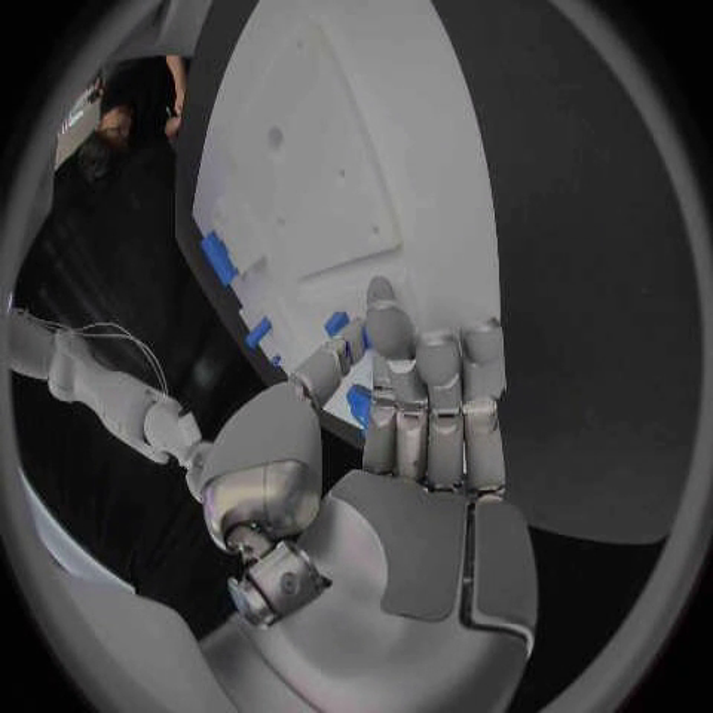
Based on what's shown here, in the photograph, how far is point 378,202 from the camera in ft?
0.30

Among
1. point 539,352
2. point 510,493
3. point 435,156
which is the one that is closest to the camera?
point 435,156

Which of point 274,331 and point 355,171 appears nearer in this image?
point 355,171

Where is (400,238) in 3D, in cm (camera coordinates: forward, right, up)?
(10.2, 2.2, 5.2)

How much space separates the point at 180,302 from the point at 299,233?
3.167 feet

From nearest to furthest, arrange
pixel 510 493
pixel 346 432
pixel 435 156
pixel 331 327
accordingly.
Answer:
1. pixel 435 156
2. pixel 331 327
3. pixel 510 493
4. pixel 346 432

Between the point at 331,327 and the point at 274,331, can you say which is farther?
the point at 274,331

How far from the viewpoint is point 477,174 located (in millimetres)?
65

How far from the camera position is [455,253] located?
0.302ft

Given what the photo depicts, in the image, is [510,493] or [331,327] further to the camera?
[510,493]

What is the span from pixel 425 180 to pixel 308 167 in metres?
0.07

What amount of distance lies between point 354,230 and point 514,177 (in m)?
0.09

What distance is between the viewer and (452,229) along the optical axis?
86 mm

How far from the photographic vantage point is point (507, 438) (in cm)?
15.1

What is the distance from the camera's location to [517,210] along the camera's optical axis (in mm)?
64

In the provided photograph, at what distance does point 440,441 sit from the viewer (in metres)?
0.08

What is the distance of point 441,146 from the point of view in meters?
0.07

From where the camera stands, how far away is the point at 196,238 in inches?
12.57

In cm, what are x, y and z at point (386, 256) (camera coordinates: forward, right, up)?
(11.6, 1.7, 4.9)

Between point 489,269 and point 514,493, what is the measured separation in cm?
24.8

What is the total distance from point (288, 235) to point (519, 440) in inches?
9.52

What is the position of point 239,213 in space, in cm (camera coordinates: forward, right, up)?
(15.5, -11.6, 11.1)

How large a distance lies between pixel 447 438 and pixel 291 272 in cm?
15.8
